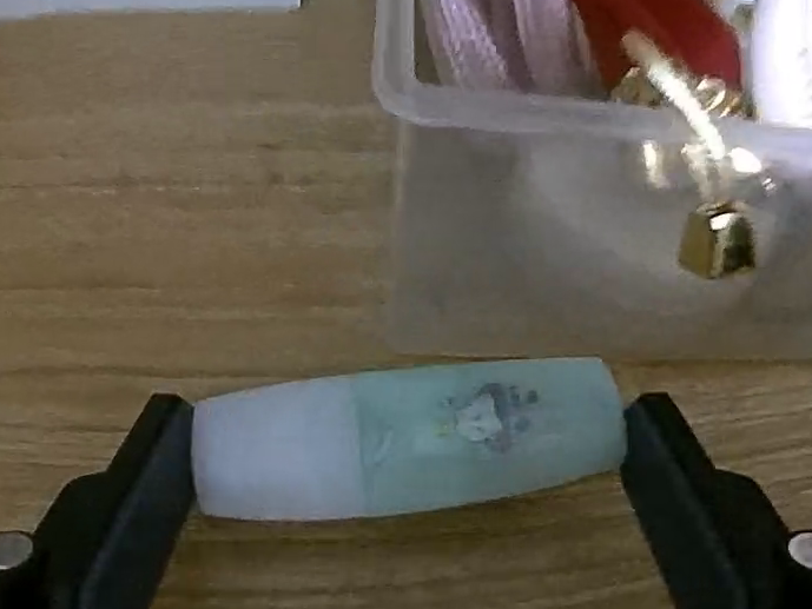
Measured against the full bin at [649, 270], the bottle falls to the left in the image.
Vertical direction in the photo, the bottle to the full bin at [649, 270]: up.
